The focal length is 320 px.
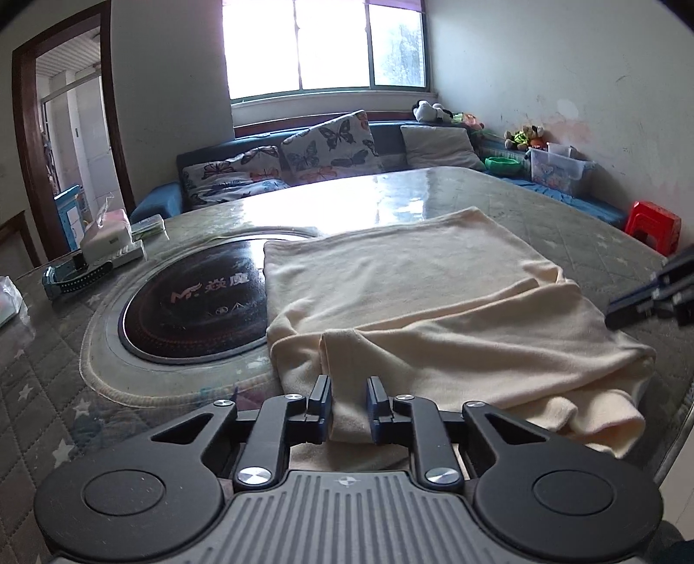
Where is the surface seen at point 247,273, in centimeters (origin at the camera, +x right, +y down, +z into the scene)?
(-11.1, -3.4, 33.9)

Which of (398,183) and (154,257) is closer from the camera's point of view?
(154,257)

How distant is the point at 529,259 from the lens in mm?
307

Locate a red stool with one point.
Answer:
(654, 225)

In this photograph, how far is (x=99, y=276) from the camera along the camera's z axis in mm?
363

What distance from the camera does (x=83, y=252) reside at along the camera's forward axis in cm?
37.5

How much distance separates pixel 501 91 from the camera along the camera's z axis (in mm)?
2059

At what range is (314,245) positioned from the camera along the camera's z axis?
0.371 meters

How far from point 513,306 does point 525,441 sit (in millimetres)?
172

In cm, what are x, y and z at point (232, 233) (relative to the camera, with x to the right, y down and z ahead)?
(-17.0, -10.5, 44.4)

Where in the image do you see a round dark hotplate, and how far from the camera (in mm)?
(195, 304), 296 mm

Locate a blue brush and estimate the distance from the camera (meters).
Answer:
(77, 273), 0.365 meters

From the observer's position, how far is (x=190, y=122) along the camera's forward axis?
66.90 inches

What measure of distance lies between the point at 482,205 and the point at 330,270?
320 mm

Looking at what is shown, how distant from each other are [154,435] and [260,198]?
0.594 meters

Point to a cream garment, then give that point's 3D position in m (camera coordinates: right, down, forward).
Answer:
(424, 299), at (0.062, -0.005, 0.262)

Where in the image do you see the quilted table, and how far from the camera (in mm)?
(607, 234), 391 mm

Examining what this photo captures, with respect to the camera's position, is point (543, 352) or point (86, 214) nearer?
point (543, 352)

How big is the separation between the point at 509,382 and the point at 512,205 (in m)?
0.426

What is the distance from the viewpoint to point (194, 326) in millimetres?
267

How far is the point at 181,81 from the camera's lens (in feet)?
4.983

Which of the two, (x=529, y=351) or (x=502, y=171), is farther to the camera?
(x=502, y=171)
